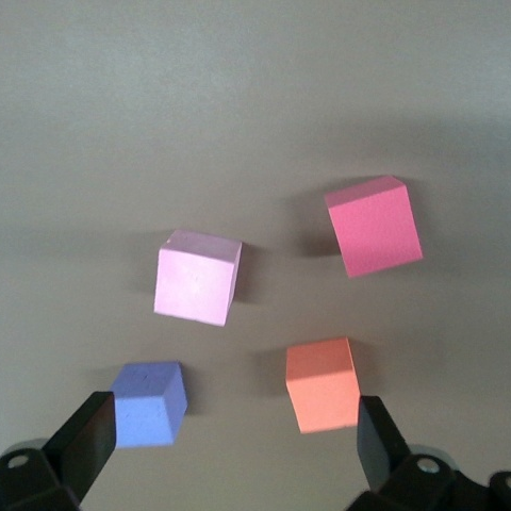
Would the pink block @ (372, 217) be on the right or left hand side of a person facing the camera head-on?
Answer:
left
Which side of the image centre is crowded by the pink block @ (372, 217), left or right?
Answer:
right
